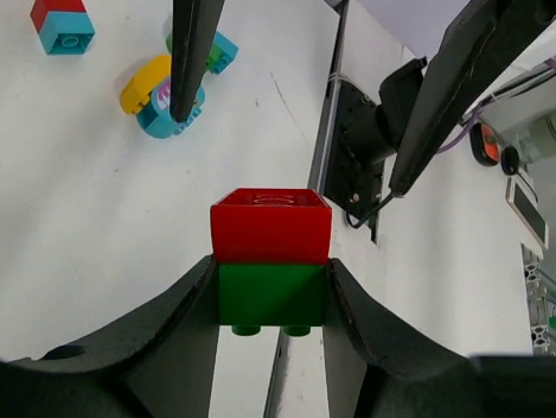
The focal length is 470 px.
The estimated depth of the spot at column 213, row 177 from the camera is 45 centimeters.
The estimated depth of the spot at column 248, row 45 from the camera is 55 centimeters.
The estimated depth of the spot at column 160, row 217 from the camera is 40 centimeters.
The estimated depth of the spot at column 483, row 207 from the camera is 82 centimeters.
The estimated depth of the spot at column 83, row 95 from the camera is 39 centimeters.
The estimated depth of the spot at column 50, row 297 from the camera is 32 centimeters.
